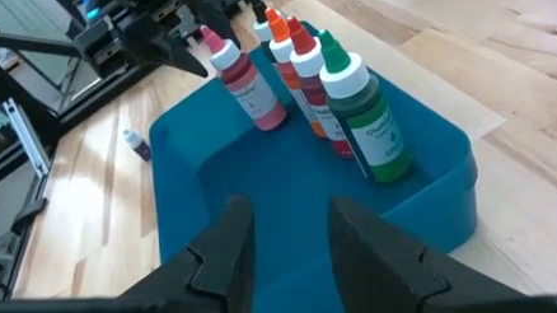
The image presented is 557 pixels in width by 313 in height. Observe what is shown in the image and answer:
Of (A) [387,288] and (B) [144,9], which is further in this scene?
(B) [144,9]

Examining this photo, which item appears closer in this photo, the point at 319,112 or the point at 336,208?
the point at 336,208

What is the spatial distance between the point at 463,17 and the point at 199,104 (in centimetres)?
26.5

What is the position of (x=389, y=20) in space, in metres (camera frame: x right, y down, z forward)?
(0.119, -0.146, 0.446)

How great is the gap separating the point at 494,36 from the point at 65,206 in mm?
528

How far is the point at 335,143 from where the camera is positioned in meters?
0.328

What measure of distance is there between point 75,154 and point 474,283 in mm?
683

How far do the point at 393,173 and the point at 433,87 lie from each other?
104 mm

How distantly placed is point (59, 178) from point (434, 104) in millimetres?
541

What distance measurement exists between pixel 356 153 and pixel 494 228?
9.1cm

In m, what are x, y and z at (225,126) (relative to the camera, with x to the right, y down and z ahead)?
(-0.056, -0.031, 0.430)

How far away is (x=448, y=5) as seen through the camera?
0.411 meters

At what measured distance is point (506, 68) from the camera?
12.66 inches

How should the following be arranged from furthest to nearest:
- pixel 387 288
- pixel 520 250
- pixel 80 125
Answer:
1. pixel 80 125
2. pixel 520 250
3. pixel 387 288

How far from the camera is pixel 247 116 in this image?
430 millimetres

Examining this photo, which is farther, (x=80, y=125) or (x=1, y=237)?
(x=1, y=237)

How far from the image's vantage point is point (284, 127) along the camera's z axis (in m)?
0.411

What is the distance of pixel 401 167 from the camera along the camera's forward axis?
11.22 inches

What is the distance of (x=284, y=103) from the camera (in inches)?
17.02

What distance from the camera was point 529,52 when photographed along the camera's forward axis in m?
0.321

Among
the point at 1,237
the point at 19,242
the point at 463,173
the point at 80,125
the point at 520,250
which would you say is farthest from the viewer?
the point at 1,237

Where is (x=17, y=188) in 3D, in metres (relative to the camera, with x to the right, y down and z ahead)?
(-0.442, 0.055, 0.671)

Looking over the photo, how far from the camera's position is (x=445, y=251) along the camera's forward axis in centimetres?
24.0
